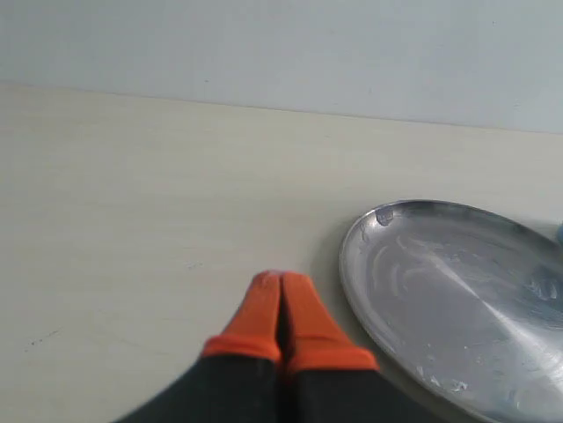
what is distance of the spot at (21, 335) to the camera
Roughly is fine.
Roughly 29 centimeters.
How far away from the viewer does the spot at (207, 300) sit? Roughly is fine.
Roughly 34 centimeters.
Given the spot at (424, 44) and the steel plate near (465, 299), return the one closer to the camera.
The steel plate near (465, 299).
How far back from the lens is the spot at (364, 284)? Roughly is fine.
Roughly 37 centimeters.
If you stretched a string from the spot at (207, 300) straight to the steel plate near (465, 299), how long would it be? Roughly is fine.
Roughly 22 centimeters.
